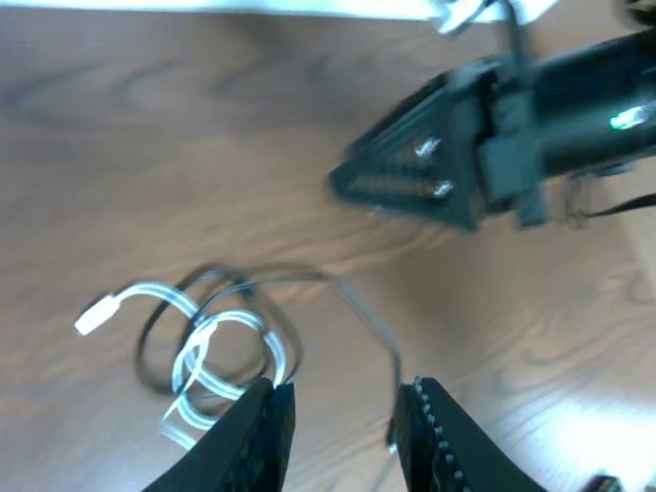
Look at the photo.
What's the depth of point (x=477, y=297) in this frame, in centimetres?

59.3 cm.

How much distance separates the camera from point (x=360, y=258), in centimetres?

52.3 cm.

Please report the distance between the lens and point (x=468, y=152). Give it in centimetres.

19.1 cm.

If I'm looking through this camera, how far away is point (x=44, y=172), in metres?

0.398 m.

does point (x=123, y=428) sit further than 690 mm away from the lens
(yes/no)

No.

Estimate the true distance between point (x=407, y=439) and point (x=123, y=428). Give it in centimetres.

35.0 cm.

